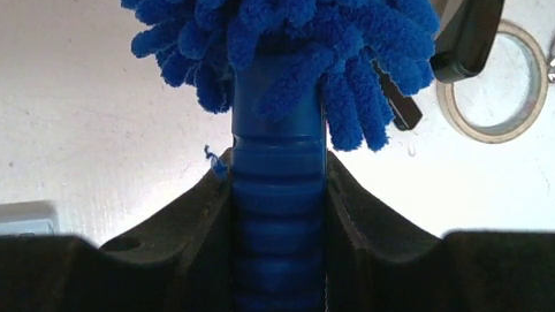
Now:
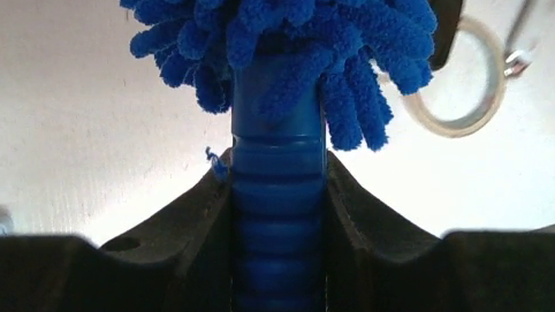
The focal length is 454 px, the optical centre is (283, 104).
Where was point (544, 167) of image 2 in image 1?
out of view
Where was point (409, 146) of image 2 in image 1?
[441, 152]
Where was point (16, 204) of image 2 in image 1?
[61, 200]
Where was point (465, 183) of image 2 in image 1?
[503, 191]
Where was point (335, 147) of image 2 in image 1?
moved
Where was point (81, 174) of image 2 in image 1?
[120, 173]
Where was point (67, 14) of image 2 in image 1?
[109, 20]
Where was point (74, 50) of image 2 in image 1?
[115, 54]
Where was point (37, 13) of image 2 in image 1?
[81, 19]
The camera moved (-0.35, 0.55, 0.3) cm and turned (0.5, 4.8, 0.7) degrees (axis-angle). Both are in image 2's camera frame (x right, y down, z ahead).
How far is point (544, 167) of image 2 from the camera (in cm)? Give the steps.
In image 1: out of view, so can't triangulate
Estimated depth ≈ 39.7 cm
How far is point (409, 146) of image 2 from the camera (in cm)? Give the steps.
In image 1: (441, 152)
Lens distortion: small
Without the rotation = (441, 152) rotated by (-0.5, -4.8, -0.7) degrees = (400, 153)
Shift in x = 400 - 409 = -9 px, too small to triangulate
Estimated depth ≈ 34.9 cm
